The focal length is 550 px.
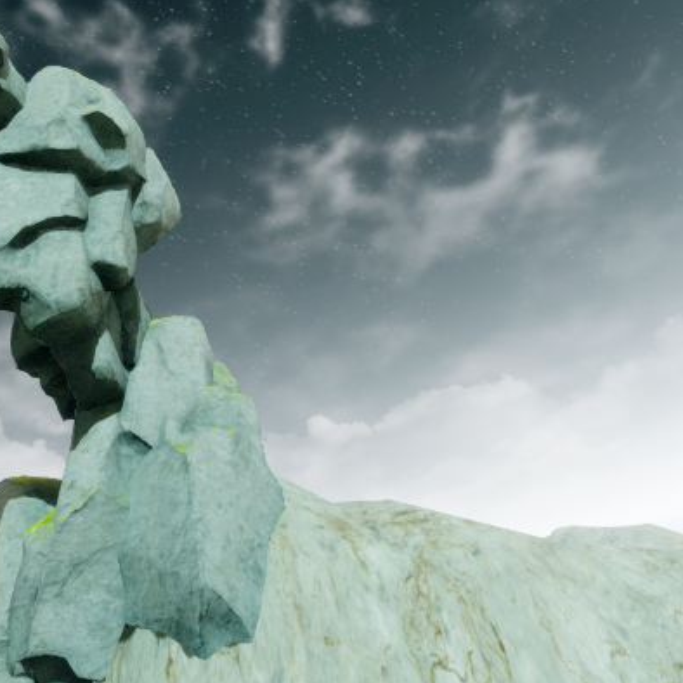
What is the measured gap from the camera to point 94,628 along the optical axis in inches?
679

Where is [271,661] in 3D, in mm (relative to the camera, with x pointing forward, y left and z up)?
(16316, 1871, -8780)

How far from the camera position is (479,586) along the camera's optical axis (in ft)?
56.4

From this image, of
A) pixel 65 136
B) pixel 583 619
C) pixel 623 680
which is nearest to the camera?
pixel 623 680

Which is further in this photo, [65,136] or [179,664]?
[65,136]

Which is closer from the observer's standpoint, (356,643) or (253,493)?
(356,643)

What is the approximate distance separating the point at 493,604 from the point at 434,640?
2081mm

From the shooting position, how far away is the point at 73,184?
1850 centimetres

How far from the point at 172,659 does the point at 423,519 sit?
8702mm

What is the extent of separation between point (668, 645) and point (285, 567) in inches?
447

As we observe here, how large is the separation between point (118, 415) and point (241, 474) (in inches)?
184

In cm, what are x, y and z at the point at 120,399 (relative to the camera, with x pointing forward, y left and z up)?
(1999, 756, -190)

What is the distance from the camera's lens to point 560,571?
18.2 meters

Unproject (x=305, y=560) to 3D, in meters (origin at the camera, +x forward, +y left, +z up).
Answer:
(18.00, 1.03, -6.74)

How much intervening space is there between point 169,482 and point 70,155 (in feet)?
36.4

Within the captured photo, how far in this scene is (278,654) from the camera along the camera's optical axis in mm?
16420

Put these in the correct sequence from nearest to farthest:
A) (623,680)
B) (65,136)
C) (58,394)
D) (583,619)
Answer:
(623,680)
(583,619)
(65,136)
(58,394)

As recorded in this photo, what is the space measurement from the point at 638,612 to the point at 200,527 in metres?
13.4

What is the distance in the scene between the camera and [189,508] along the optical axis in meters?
17.1

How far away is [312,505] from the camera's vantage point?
20707 mm

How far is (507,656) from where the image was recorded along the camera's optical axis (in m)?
15.8

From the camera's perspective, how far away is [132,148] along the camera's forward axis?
20.4 m

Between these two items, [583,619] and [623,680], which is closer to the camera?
[623,680]
